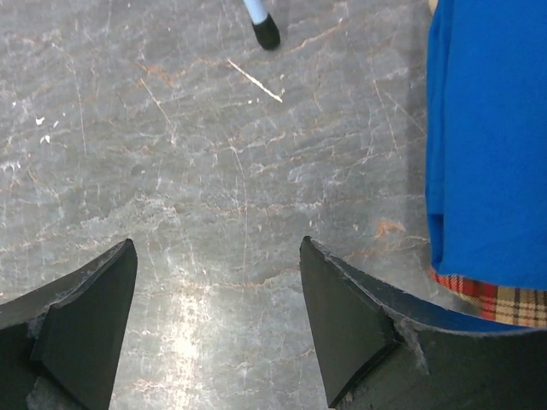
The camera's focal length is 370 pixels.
One statement says the blue T-shirt seen at (506, 59) is right of the image centre; another says it is left. Which should be accepted, the second or the first?
The first
If the robot grabbed at the view's centre and missed the blue T-shirt seen at (506, 59), which way should the next attempt move, left or right?
Right
